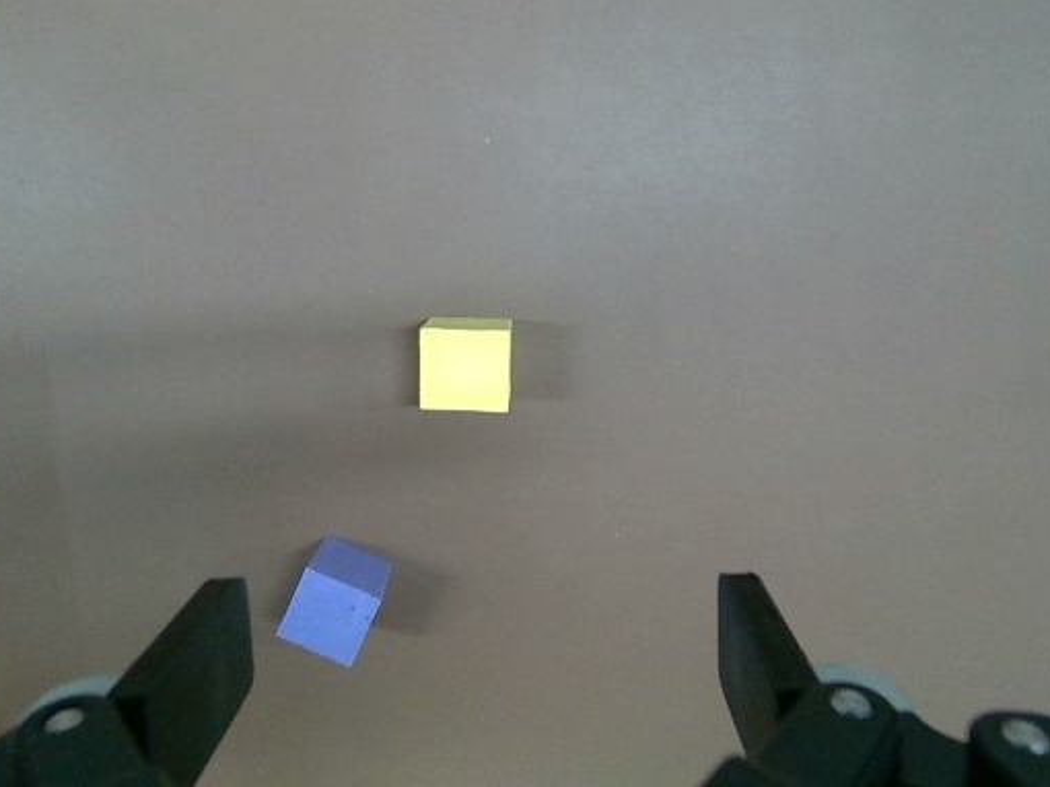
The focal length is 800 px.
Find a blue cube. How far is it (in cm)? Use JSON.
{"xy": [342, 586], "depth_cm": 57.9}
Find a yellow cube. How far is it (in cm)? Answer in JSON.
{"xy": [462, 349], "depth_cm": 56.2}
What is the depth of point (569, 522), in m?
0.637
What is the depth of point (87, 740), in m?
0.099
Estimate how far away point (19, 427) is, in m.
0.625
